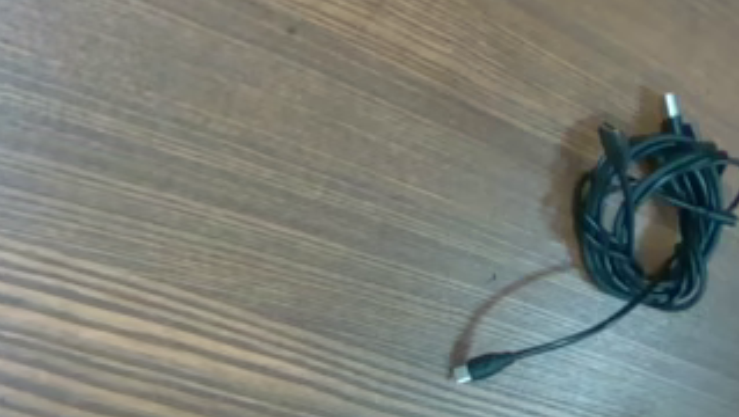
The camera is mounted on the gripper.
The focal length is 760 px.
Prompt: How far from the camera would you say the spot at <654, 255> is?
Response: 15.3 inches

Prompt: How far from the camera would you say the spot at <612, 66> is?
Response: 14.8 inches

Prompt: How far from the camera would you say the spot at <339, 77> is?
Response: 12.7 inches

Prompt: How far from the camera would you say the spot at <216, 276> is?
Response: 12.1 inches

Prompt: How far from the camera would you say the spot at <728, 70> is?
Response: 15.9 inches

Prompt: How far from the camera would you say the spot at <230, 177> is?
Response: 12.1 inches

